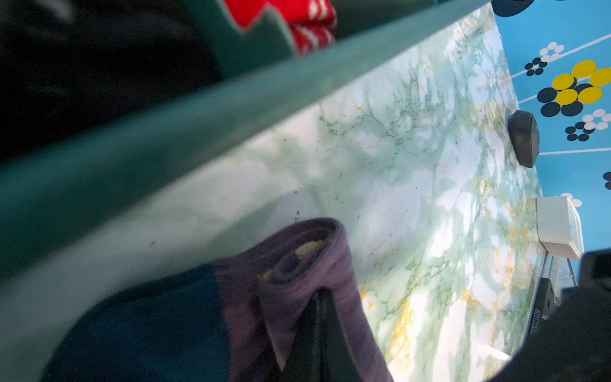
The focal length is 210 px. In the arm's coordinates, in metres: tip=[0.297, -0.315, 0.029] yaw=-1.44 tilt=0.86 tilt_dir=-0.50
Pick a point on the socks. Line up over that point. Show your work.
Socks: pixel (298, 264)
Spot straight below the gripper: (294, 289)
Gap right in the image ≈ -0.012 m
Gap up in the image ≈ 0.017 m
Image right, in the arm's axes = (cos(yaw), sin(yaw)) = (cos(-1.44), sin(-1.44)) = (0.130, -0.991)
Image up, in the arm's axes = (-sin(yaw), cos(yaw)) = (0.991, 0.130)
Move = gap right * image right + gap up * image up = -0.012 * (0.130, -0.991) + 0.017 * (0.991, 0.130) = (0.015, 0.014) m
Goal = tip + move = (0.297, -0.315) + (0.015, 0.014) = (0.312, -0.301) m
Distance to move = sqrt(0.015^2 + 0.014^2) = 0.021 m
Lined up before the move (within 0.02 m)? 0.021 >= 0.02, so no
